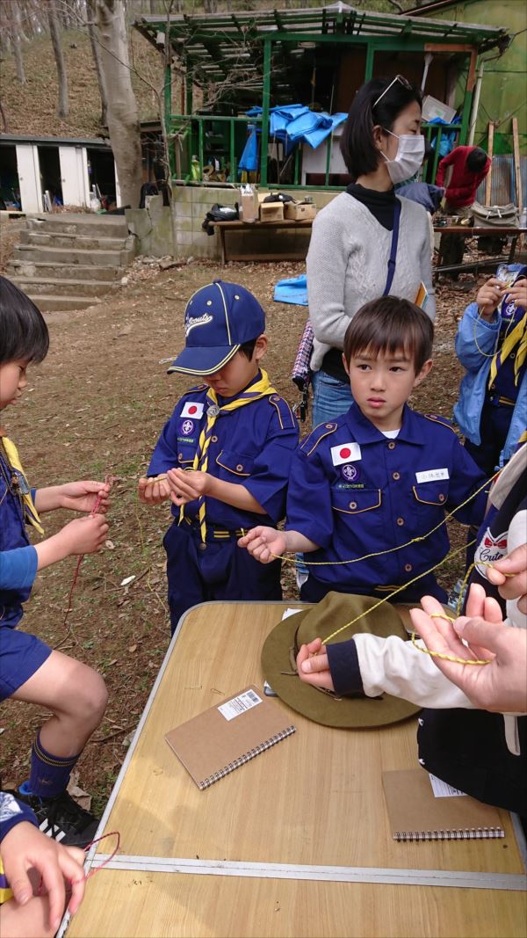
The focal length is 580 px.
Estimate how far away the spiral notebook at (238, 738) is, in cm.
144.9
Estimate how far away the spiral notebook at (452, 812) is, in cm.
124.8
